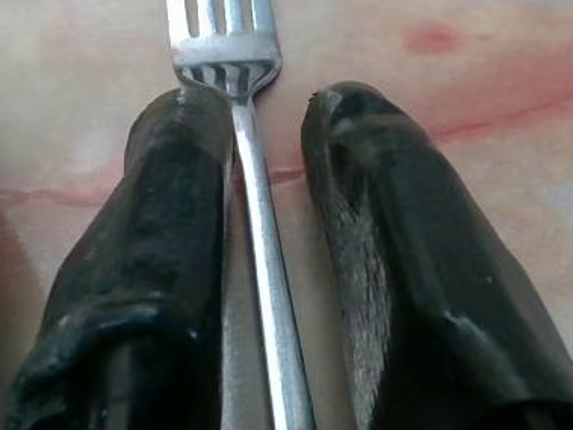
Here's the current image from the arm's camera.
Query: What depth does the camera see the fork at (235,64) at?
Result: about 131 mm
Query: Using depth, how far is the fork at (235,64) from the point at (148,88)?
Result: about 19 mm
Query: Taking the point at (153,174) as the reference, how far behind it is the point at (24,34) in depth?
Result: about 62 mm
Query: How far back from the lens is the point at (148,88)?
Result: about 125 mm
